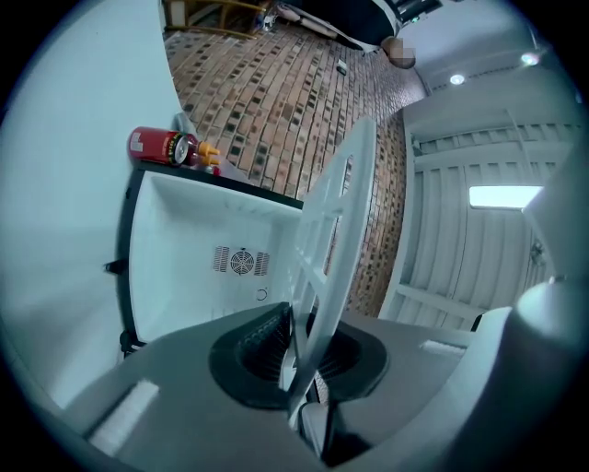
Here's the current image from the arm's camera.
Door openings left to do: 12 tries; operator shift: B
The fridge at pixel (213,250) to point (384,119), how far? about 176.7 centimeters
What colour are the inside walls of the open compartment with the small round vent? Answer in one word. White
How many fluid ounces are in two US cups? 16 fluid ounces
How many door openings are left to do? 12 tries
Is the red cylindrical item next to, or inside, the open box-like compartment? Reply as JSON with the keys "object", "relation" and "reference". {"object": "red cylindrical item", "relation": "next to", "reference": "open box-like compartment"}
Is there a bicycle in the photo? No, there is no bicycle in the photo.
